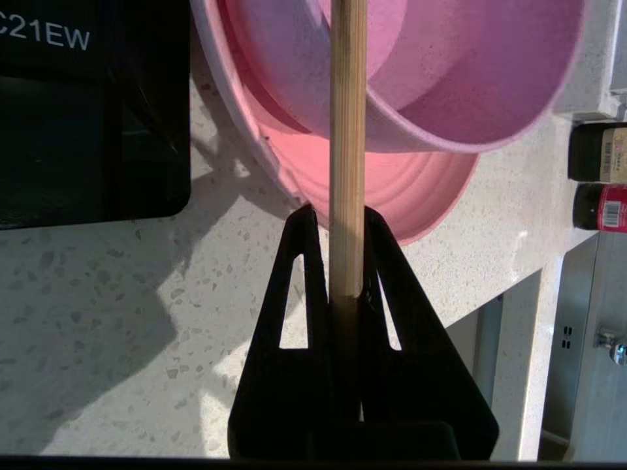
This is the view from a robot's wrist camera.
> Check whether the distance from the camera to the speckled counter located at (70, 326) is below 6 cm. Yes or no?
no
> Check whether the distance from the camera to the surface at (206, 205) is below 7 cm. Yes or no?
no
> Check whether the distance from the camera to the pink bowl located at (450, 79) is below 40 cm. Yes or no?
yes
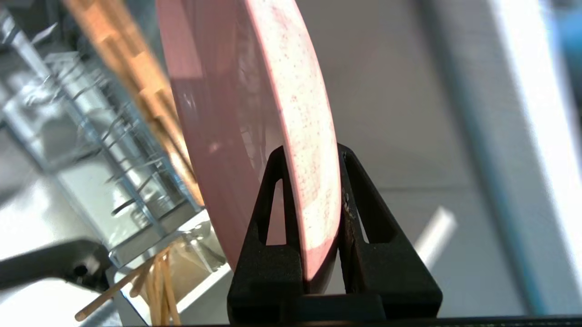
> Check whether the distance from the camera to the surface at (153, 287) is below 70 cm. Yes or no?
yes
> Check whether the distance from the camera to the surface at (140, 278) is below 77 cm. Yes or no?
yes
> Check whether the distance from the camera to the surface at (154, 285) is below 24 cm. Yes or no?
no
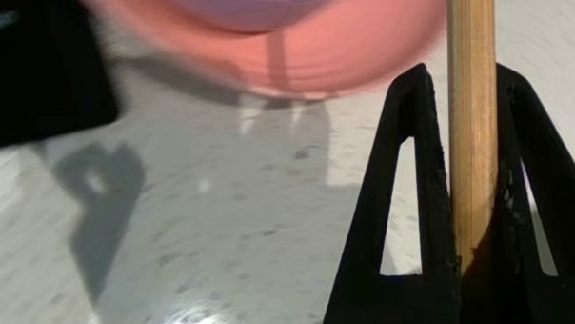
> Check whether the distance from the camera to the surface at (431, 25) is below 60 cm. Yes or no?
yes
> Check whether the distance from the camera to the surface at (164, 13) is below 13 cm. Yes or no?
no
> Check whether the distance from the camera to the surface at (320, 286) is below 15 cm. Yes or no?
no
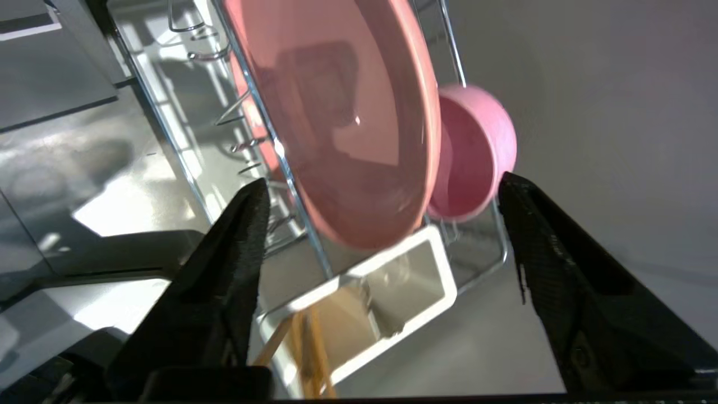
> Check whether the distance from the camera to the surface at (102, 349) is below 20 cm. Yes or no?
no
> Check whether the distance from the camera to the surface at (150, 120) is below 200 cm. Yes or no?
yes
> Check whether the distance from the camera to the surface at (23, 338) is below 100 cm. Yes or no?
yes
